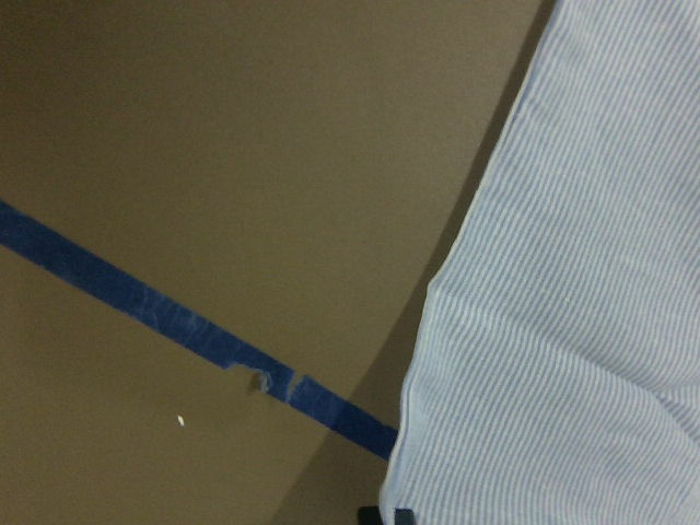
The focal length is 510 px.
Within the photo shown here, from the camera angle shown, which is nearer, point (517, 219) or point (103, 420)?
point (103, 420)

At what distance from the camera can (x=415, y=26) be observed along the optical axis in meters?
0.16

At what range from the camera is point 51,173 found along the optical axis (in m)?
0.14

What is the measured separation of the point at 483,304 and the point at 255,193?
0.276 ft

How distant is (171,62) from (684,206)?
0.19 metres

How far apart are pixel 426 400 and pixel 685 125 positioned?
14.2cm

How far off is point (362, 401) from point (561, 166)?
4.18 inches

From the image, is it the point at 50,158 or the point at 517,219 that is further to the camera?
the point at 517,219

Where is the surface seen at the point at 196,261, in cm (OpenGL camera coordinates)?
(-4.5, 0.1, -14.8)

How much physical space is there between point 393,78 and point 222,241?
7.4 centimetres

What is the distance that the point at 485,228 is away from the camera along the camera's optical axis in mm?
172

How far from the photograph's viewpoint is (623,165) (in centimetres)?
18.6

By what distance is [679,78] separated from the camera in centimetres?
18.8

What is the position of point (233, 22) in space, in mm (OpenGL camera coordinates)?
(-34, 70, -147)

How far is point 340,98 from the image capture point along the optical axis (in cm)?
15.7

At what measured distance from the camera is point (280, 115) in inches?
6.00

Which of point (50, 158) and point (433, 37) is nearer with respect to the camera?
point (50, 158)

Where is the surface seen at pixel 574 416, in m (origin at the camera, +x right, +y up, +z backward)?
(0.081, -0.054, -0.183)

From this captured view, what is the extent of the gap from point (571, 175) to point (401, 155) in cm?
6.4

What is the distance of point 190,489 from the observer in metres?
0.15

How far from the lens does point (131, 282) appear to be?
144 millimetres
